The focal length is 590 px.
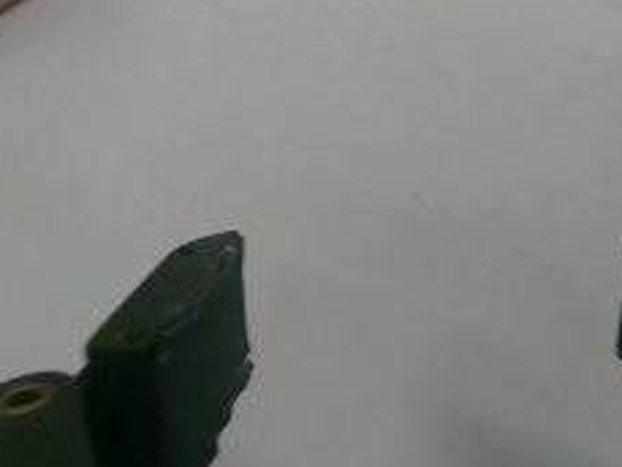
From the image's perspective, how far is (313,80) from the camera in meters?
0.230

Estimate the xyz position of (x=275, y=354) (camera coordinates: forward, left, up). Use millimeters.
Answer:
(157, 9, -32)

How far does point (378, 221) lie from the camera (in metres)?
0.180

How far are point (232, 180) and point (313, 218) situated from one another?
0.111 feet

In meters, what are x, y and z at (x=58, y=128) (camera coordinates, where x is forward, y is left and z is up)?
(0.232, 0.093, 0.039)

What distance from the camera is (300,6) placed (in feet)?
0.878

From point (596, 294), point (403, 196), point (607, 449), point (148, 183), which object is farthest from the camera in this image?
point (148, 183)

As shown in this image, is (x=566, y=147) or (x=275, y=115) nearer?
(x=566, y=147)

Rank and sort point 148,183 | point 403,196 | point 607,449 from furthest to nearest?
1. point 148,183
2. point 403,196
3. point 607,449

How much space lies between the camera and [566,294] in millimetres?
153

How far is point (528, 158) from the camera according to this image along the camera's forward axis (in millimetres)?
187

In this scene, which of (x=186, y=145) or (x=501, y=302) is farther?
(x=186, y=145)

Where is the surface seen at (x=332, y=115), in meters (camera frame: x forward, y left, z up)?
(0.215, -0.009, 0.043)

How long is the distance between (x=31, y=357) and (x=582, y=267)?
15.3cm

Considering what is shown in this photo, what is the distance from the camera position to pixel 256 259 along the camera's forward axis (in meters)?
0.178

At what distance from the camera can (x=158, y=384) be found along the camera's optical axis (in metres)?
0.069

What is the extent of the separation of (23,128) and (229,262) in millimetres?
178

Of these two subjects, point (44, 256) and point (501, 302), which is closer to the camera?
point (501, 302)

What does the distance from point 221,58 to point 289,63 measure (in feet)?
0.096

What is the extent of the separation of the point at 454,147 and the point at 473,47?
2.34 inches

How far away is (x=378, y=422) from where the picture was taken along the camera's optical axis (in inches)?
5.52

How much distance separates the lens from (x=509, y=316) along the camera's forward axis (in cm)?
15.2

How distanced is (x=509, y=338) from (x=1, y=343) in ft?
0.454
